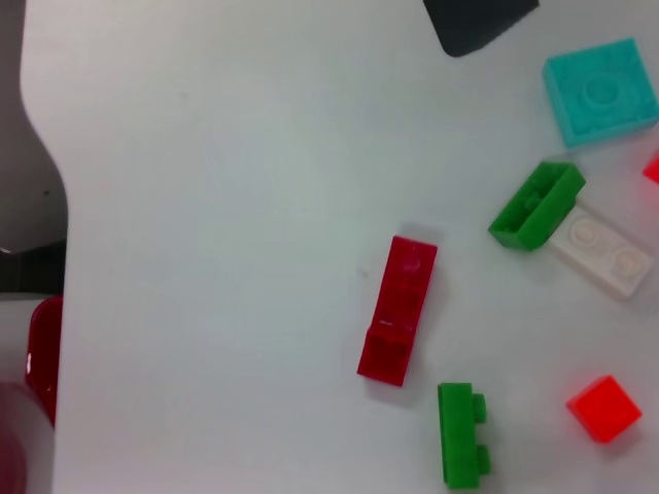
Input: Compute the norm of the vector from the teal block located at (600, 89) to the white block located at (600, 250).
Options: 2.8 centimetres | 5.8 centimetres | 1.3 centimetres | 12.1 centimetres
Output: 5.8 centimetres
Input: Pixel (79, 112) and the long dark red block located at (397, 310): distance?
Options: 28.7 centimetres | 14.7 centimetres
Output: 14.7 centimetres
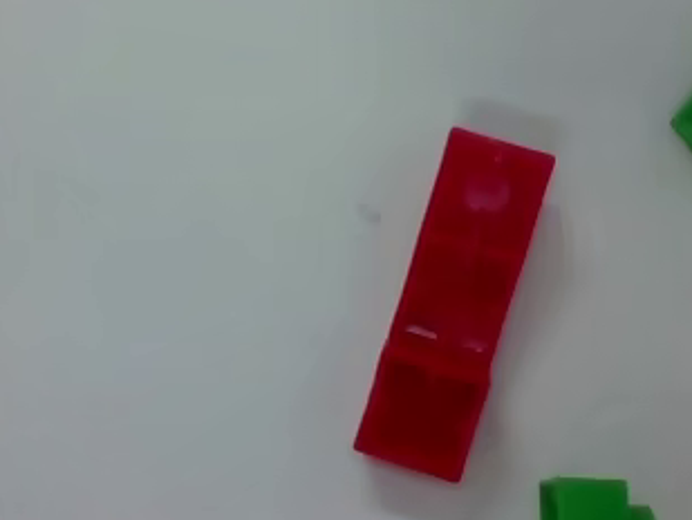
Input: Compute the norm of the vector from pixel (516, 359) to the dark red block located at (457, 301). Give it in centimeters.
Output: 1.4 centimetres.
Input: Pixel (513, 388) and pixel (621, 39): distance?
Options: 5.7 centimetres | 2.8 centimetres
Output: 5.7 centimetres
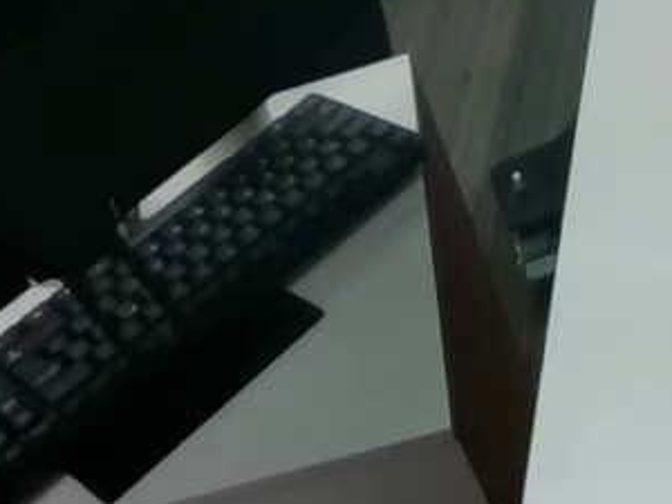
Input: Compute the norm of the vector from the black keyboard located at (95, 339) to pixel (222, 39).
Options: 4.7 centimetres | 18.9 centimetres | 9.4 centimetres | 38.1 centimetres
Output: 18.9 centimetres
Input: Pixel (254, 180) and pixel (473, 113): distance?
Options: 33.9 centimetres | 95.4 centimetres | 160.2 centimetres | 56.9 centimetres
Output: 95.4 centimetres
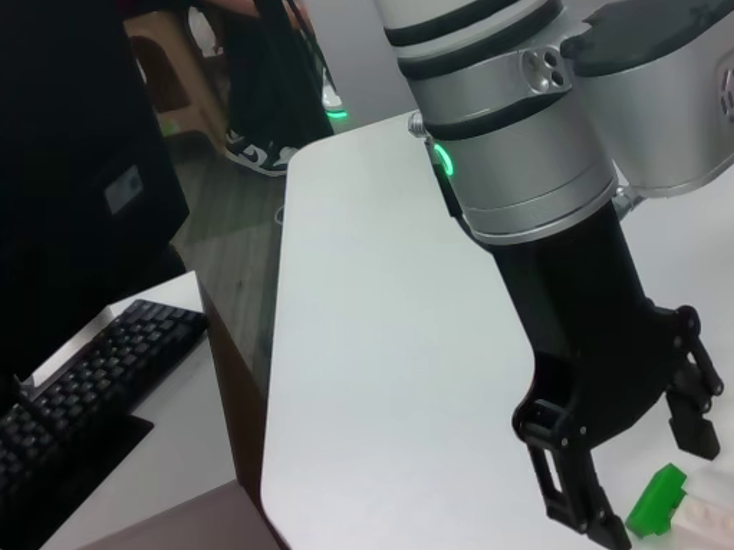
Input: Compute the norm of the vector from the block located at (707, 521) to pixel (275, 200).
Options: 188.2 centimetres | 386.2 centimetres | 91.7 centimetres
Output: 188.2 centimetres
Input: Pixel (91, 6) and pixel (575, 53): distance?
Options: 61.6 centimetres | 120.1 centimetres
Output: 61.6 centimetres
